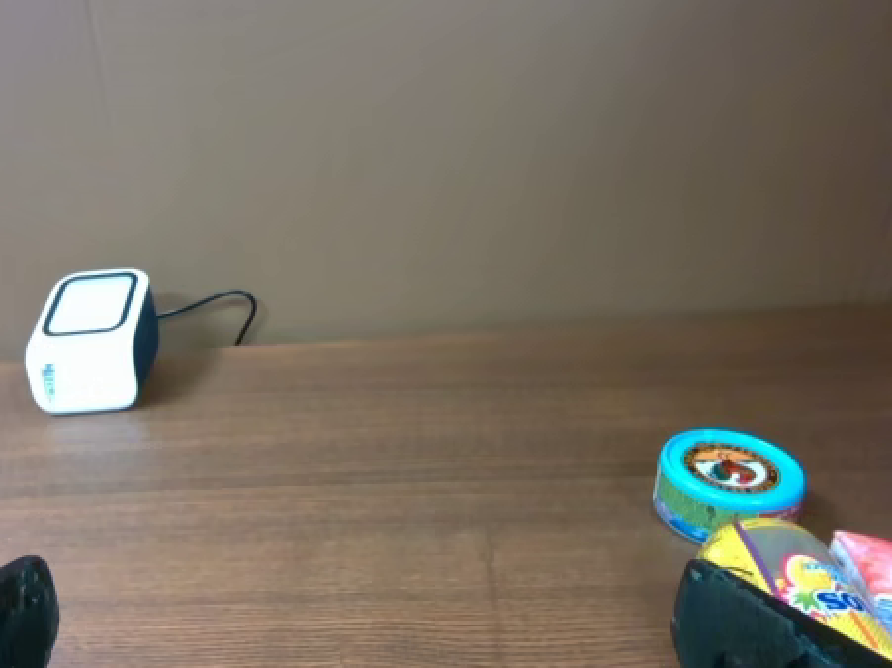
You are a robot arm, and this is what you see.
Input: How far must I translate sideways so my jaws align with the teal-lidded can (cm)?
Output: Close to 19.9 cm to the right.
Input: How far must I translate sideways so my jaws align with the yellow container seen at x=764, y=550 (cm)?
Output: Close to 16.7 cm to the right.
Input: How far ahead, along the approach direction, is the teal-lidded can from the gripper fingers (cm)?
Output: Estimated 22.0 cm.
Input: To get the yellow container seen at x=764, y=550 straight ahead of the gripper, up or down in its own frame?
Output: The gripper should go down.
